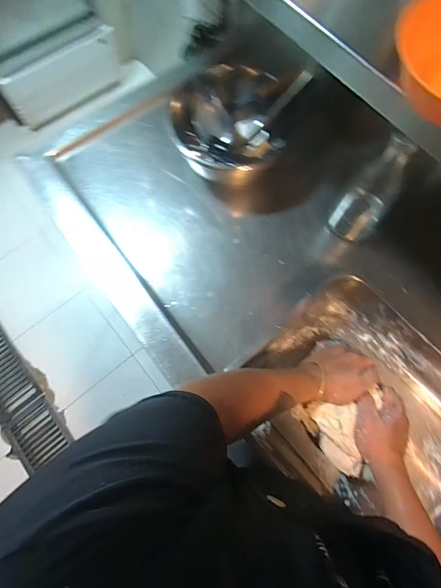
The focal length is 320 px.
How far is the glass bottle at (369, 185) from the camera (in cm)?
58.0
